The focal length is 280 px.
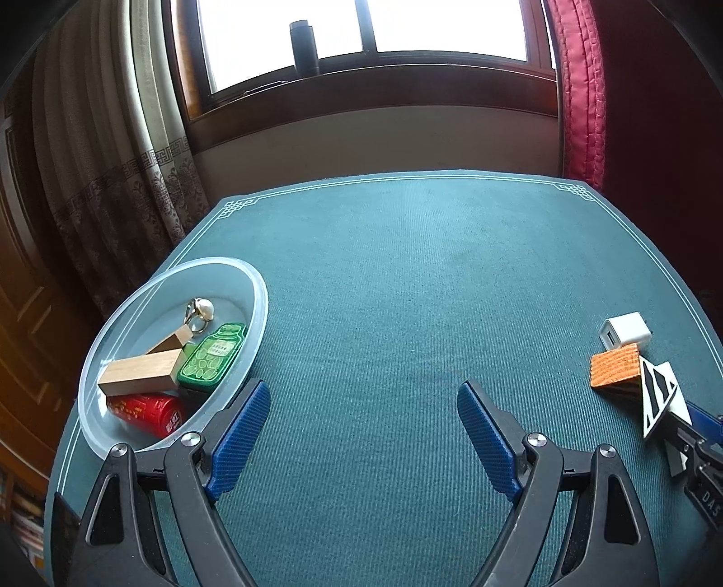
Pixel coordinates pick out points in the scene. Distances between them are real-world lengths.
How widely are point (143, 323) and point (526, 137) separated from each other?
0.867m

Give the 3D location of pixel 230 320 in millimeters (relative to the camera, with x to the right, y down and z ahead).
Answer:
(-122, 14, 238)

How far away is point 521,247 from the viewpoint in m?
0.261

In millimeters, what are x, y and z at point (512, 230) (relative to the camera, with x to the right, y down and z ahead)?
(179, -89, 286)

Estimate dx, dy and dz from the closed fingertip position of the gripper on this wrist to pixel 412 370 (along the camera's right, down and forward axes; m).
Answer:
(0.034, 0.009, 0.048)

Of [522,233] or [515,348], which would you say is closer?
[515,348]

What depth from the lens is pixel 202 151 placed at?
2.091 feet

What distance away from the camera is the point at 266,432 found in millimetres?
158

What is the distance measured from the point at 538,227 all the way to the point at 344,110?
1.781 feet

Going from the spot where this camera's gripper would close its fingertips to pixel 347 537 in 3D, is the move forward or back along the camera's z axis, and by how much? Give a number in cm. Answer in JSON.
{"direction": "back", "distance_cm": 2.3}

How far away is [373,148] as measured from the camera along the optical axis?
62.4 cm

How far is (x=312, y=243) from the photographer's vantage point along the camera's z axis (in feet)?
1.037

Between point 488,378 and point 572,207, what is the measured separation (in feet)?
1.162

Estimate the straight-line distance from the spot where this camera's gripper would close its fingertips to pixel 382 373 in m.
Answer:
0.054

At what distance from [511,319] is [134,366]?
29.8cm

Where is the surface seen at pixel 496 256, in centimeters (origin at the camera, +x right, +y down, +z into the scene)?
(13.6, -4.9, 25.4)

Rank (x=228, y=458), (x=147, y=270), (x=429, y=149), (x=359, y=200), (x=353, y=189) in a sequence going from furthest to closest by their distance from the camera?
(x=147, y=270) → (x=429, y=149) → (x=353, y=189) → (x=359, y=200) → (x=228, y=458)

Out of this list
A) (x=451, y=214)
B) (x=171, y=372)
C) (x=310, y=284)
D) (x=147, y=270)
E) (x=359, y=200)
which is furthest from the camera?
(x=147, y=270)

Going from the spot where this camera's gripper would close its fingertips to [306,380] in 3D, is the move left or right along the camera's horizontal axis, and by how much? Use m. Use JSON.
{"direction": "left", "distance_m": 0.038}

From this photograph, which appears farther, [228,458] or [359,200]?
[359,200]

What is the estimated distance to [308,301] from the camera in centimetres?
24.3

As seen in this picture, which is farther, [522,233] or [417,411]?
[522,233]

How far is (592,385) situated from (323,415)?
0.619 feet

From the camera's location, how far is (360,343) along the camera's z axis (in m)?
0.202

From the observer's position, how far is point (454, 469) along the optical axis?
0.420 ft

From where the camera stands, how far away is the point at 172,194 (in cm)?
63.7

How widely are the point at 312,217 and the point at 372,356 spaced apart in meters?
0.248
